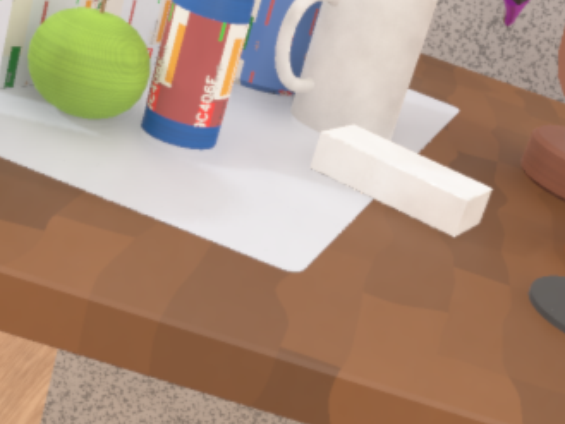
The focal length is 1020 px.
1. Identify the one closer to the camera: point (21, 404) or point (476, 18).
Point (476, 18)
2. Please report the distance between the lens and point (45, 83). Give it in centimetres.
Approx. 60.5 cm
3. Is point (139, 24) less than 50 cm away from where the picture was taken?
No
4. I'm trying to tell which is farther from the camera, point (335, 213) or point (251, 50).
Point (251, 50)
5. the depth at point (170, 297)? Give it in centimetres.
Approx. 45.3 cm
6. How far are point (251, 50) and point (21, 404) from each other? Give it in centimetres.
Approx. 130.0 cm
